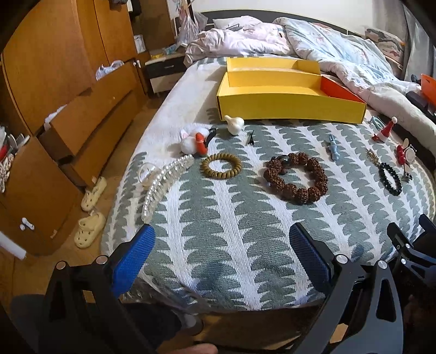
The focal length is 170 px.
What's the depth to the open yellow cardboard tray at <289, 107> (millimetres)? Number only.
285
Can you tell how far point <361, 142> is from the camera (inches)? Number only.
9.8
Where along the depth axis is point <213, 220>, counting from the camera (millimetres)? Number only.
186
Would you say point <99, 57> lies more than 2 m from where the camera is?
no
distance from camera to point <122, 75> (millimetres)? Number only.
862
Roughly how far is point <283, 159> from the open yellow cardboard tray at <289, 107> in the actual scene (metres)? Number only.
0.129
